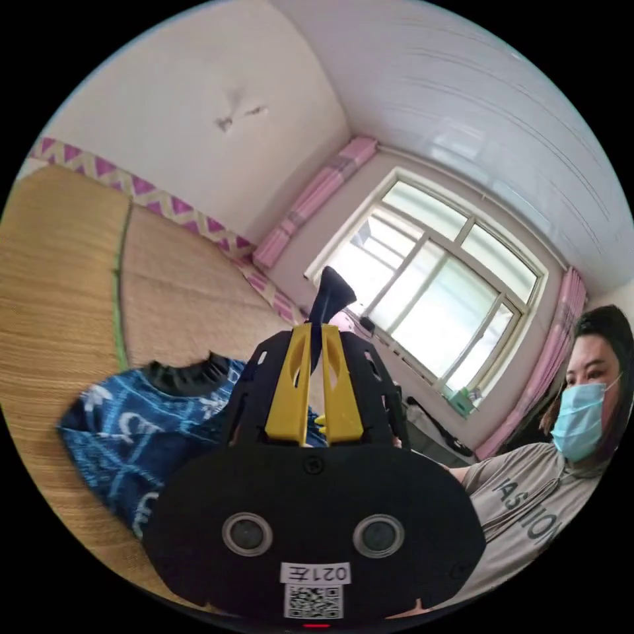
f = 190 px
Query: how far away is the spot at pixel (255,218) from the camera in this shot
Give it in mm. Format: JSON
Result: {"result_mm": 1991}
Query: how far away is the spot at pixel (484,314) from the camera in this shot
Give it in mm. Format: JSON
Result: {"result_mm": 1476}
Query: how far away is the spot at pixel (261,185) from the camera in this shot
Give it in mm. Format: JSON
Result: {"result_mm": 1710}
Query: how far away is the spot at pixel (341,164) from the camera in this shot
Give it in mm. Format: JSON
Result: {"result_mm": 1825}
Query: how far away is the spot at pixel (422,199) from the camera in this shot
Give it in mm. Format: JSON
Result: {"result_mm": 1810}
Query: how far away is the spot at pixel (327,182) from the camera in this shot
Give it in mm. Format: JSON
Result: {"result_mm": 1868}
